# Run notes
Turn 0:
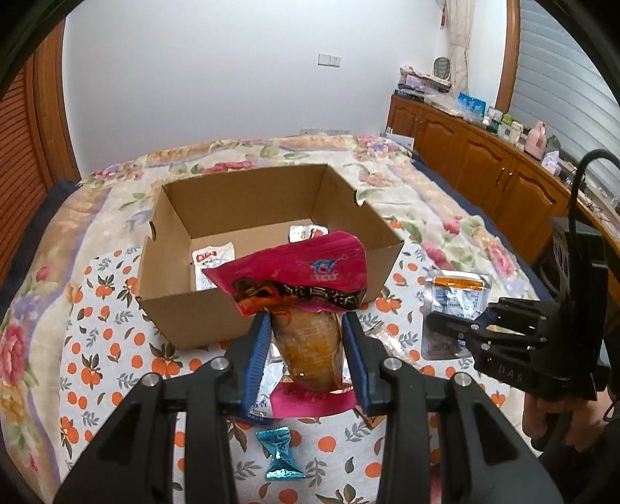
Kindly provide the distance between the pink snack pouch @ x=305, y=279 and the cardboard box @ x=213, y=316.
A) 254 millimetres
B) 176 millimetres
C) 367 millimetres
B
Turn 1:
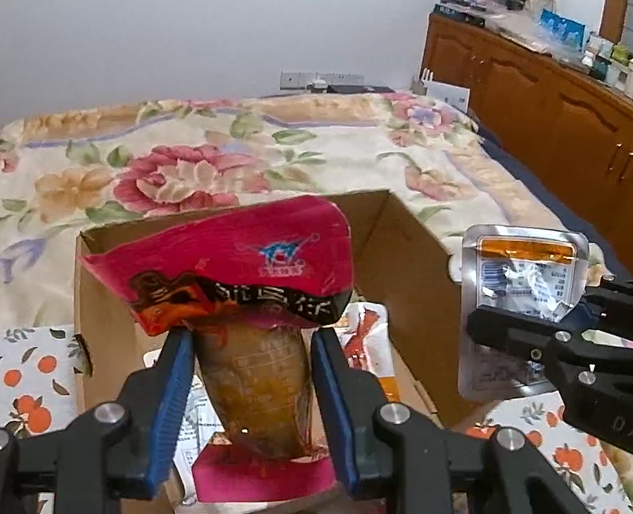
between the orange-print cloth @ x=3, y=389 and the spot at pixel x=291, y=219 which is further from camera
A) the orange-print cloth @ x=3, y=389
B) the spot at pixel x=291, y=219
A
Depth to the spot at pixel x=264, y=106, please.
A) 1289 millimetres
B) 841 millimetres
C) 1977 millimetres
B
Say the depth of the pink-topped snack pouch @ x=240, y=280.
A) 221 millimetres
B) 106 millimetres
B
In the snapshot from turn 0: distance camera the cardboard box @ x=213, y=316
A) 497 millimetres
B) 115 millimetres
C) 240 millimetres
C
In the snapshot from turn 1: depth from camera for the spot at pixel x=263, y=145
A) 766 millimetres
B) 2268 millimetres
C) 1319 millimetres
A
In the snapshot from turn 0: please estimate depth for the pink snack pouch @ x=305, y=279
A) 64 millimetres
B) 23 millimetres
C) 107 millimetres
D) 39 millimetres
C
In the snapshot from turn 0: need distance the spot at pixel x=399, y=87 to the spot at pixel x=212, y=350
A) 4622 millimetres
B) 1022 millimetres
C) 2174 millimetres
C
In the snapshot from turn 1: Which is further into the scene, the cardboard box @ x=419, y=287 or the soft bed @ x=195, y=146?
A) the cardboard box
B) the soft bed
B
